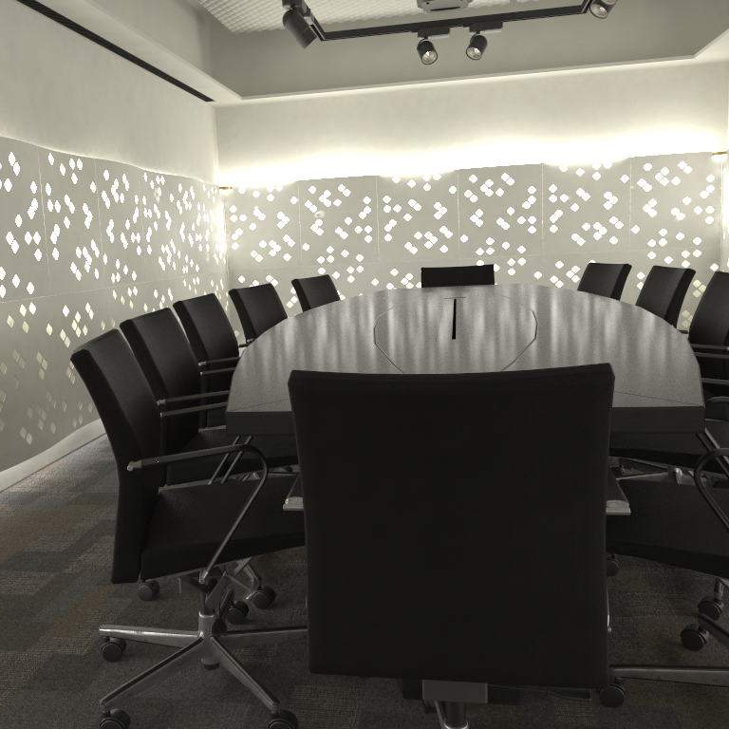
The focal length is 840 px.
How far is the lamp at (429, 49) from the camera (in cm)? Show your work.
Edges: (431, 27), (431, 64)
Physical size ≈ 20.4 cm
Apparent size = 64 - 27 = 37 px
Depth = focal length · physical size / apparent size = 840 · 20.4 / 37 = 463.1 cm
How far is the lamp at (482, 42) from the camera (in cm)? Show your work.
Edges: (499, 20), (471, 59)
Physical size ≈ 26.3 cm
Apparent size = √((499 - 471)² + (59 - 20)²) = 48 px
Depth = focal length · physical size / apparent size = 840 · 26.3 / 48 = 460.2 cm
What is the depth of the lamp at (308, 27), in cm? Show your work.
Edges: (306, 9), (306, 47)
Physical size ≈ 18.6 cm
Apparent size = 47 - 9 = 38 px
Depth = focal length · physical size / apparent size = 840 · 18.6 / 38 = 411.2 cm
